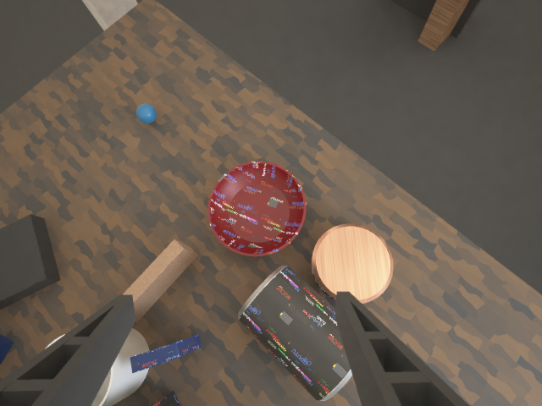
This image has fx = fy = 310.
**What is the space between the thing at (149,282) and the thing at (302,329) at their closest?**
Approx. 8.8 cm

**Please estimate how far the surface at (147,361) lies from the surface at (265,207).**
Approx. 20.2 cm

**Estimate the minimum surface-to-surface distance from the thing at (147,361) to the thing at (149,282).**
Approx. 4.1 cm

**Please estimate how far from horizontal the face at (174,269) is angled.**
Approx. 90°

